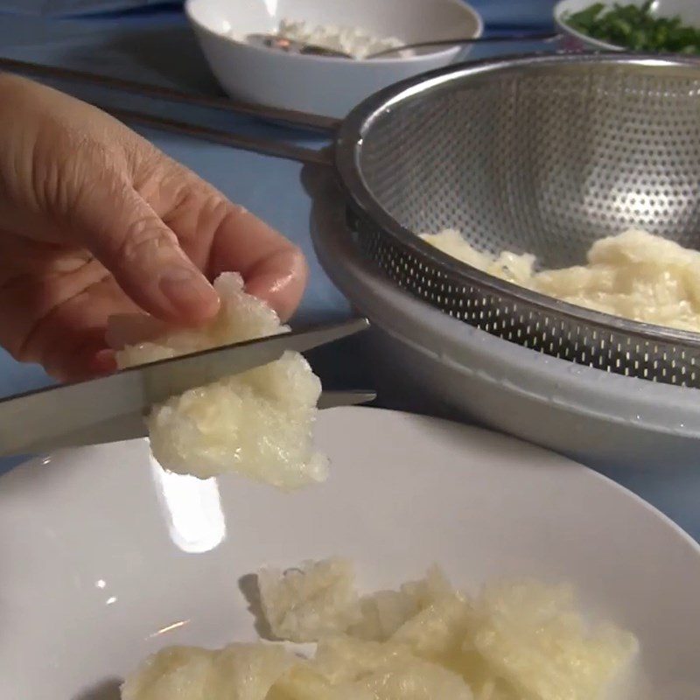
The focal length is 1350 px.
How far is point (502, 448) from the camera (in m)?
0.525
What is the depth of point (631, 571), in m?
0.496
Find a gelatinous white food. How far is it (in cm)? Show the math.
Location: (236, 402)
Edge pixels: (191, 329), (290, 488)
Apparent span = √((290 − 191)² + (488 − 329)²) = 187 px
Physical span ≈ 6.2 cm
Distance from the camera = focal length × physical span ÷ apparent span = 1350 × 6.2 ÷ 187 = 44.8 cm
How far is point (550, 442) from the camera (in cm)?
52.2
